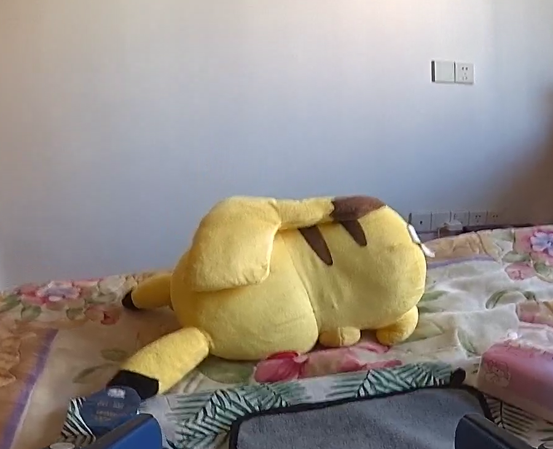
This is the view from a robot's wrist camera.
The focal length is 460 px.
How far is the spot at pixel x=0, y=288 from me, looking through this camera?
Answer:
Approximately 168.6 cm.
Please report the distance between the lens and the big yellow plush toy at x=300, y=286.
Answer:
Approximately 63.7 cm.
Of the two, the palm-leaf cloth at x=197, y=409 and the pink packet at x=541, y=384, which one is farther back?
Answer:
The palm-leaf cloth.
